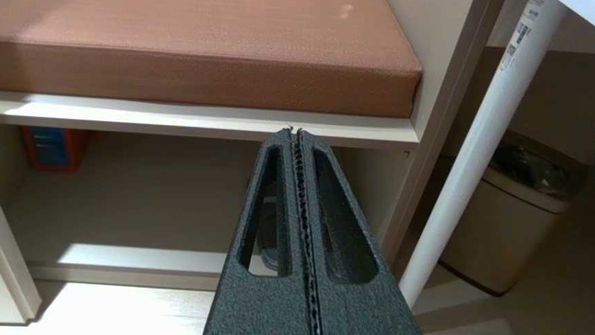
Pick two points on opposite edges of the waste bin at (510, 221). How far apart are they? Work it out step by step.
True span: about 32.6 cm
Edges: (477, 286), (549, 147)
Span in pixels = sqrt((549 - 477)^2 + (286 - 147)^2) = 157 px
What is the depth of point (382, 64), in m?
0.639
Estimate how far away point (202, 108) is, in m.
0.677
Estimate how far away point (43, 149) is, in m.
1.003
